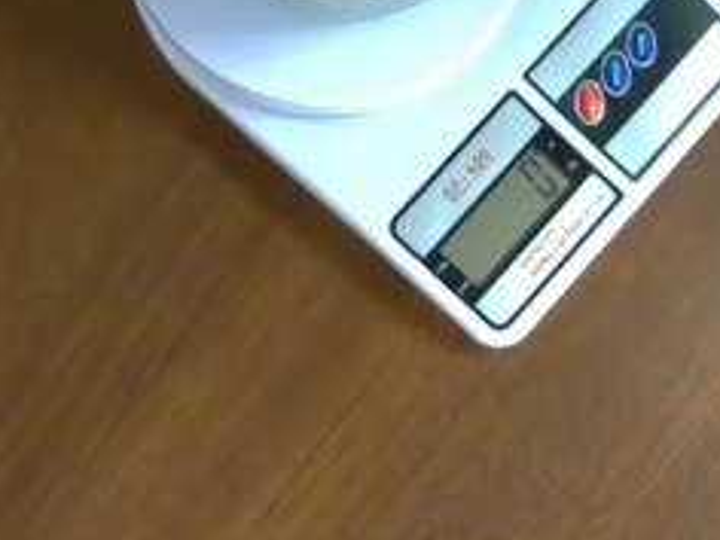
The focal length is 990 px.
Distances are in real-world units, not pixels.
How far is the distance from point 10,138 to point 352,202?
0.133m

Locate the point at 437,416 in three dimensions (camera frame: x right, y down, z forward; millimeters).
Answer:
(29, 54, 359)

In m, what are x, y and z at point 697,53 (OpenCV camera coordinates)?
(0.123, -0.079, 0.360)

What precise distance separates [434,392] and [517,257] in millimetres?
57

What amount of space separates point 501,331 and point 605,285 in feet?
0.155

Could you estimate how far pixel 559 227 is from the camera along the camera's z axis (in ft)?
1.154

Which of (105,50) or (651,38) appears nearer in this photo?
(651,38)

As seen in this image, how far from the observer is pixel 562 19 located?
358 millimetres

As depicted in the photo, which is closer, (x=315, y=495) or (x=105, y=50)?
(x=315, y=495)

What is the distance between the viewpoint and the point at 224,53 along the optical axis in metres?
0.341

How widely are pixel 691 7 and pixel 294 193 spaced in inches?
6.30

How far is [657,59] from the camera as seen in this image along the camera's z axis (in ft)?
1.176

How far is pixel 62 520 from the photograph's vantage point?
35.6 cm

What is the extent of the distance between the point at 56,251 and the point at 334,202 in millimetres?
106

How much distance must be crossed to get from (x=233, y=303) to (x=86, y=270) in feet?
0.181

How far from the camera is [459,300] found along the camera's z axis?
34.7cm

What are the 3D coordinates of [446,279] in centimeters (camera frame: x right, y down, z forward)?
(3.1, 0.3, 34.8)

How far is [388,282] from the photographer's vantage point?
367 millimetres

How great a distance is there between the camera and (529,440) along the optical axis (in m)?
0.356

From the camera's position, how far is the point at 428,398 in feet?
1.180

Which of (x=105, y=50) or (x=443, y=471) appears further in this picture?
(x=105, y=50)
